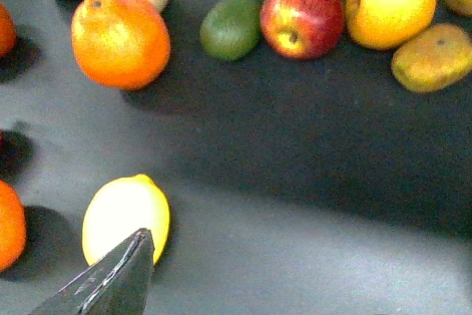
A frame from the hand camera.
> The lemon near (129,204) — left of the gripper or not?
Yes.
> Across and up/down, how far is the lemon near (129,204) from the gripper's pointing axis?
Left 0.124 m, then down 0.117 m.
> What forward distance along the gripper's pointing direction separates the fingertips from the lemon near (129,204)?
0.170 m.
